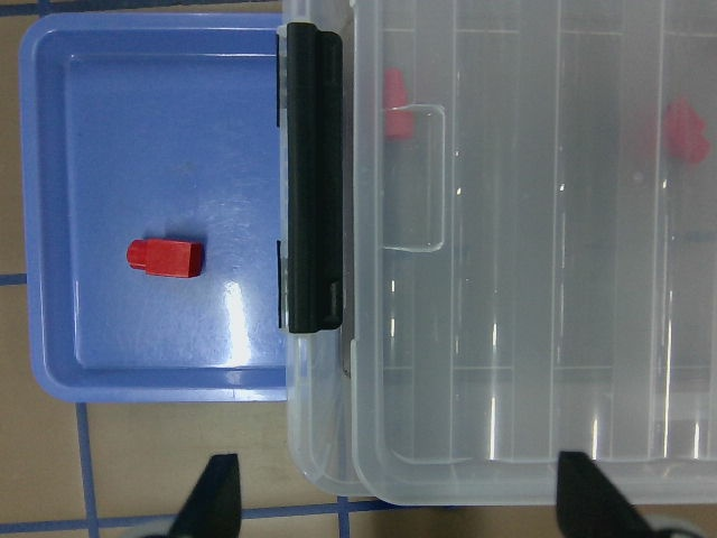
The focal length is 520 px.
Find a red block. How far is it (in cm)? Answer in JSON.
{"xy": [160, 257], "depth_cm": 45.2}
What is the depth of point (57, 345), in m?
0.466
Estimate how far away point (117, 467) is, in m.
0.488
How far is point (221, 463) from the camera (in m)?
0.136
